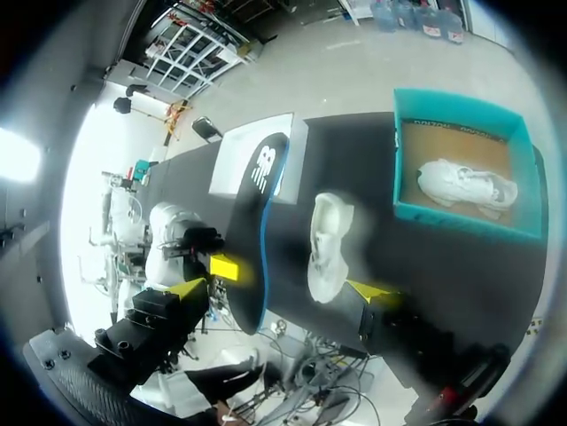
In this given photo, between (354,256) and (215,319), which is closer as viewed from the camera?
(354,256)

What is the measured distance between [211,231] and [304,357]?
127.8cm

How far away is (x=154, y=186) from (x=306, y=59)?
238.2 centimetres

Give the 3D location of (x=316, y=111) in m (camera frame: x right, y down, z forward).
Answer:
(0.376, -0.993, 1.569)

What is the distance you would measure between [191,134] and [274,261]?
3.62 m

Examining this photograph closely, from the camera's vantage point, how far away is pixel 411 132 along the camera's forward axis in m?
0.39

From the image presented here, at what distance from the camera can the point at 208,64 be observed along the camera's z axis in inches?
116.73

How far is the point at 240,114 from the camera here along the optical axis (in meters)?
2.31

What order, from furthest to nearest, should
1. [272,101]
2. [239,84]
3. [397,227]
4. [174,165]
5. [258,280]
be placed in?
[239,84] → [272,101] → [174,165] → [397,227] → [258,280]

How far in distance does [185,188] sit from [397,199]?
3.969ft

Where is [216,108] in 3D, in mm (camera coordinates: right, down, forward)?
(-1083, -1894, 2825)

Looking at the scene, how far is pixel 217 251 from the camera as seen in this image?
0.29 m

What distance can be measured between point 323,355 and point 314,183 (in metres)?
1.19

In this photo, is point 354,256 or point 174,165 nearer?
point 354,256

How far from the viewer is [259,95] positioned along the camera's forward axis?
2141 mm

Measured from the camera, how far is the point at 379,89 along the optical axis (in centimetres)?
119.0

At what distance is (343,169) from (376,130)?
16.3 centimetres

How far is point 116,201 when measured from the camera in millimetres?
2944

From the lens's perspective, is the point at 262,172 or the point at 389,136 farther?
the point at 389,136

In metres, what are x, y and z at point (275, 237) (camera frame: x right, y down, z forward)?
(-0.005, 0.075, 0.633)

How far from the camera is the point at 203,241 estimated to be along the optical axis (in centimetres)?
28.3

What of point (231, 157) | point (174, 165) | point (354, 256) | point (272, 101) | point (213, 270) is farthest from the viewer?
point (272, 101)

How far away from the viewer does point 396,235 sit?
1.324 feet
